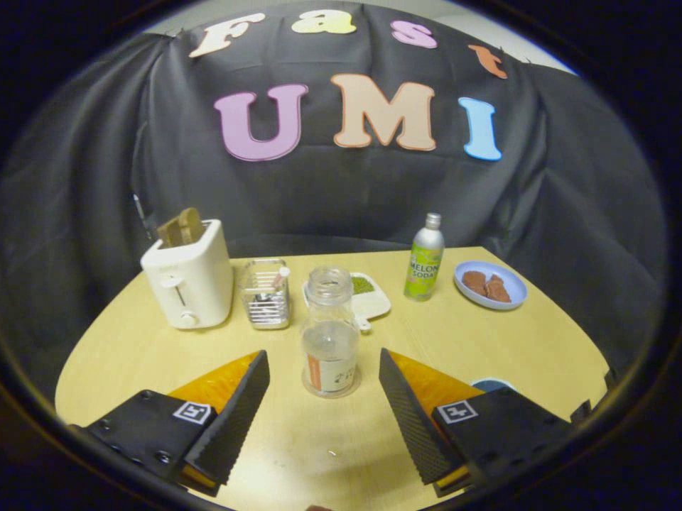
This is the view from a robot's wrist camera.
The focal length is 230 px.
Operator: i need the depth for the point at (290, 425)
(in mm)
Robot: 200 mm.
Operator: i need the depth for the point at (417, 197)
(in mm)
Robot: 757 mm.
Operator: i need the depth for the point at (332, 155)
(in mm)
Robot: 671 mm.
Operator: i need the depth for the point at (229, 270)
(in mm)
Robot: 490 mm.
